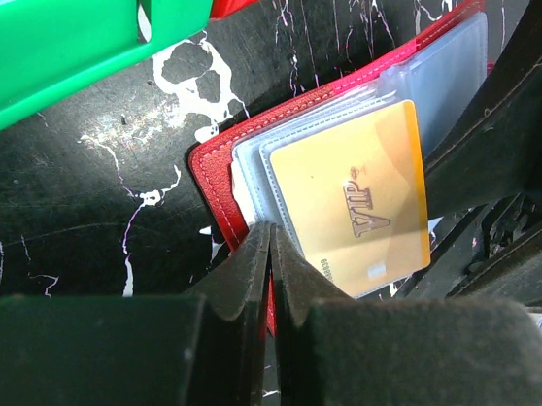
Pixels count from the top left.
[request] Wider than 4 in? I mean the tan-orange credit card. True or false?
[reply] False
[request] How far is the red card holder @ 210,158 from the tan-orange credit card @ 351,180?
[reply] Roughly 2.1 in
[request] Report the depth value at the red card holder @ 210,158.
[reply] Roughly 5.0 in
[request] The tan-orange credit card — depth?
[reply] Roughly 5.6 in
